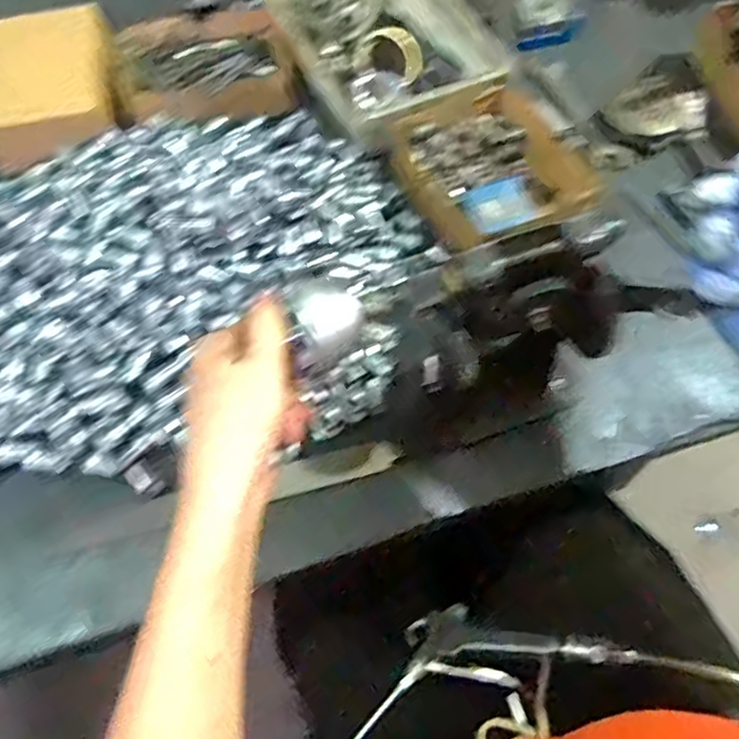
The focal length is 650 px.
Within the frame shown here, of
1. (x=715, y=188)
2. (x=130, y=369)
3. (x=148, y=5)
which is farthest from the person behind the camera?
(x=148, y=5)

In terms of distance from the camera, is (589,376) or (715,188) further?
(589,376)

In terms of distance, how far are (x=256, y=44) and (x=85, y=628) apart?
585 mm

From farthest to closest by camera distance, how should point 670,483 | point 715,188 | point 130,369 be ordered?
1. point 670,483
2. point 130,369
3. point 715,188

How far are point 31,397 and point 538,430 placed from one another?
39.3cm

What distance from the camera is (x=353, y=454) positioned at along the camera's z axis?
0.493 m

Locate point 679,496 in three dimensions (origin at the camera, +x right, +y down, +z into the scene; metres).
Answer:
(0.511, 0.209, 1.100)

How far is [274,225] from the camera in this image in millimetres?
553

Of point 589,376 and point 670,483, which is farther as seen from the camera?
point 670,483

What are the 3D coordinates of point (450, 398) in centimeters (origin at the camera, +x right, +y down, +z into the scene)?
(6.3, 2.3, 51.5)

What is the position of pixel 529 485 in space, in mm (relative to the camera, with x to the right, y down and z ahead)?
(123, 89, 509)

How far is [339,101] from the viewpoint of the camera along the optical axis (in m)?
0.617

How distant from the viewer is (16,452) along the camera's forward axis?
19.03 inches

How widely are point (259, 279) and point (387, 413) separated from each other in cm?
15.6

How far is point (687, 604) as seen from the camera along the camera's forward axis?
1.937ft

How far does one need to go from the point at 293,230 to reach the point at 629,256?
316 mm

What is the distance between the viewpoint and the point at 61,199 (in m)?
0.544

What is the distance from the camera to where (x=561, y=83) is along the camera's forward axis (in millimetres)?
703

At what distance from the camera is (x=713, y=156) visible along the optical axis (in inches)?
25.60

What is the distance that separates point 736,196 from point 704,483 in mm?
851

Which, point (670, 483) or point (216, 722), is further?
point (670, 483)

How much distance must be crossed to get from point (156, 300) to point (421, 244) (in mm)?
236

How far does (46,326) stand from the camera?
0.499m
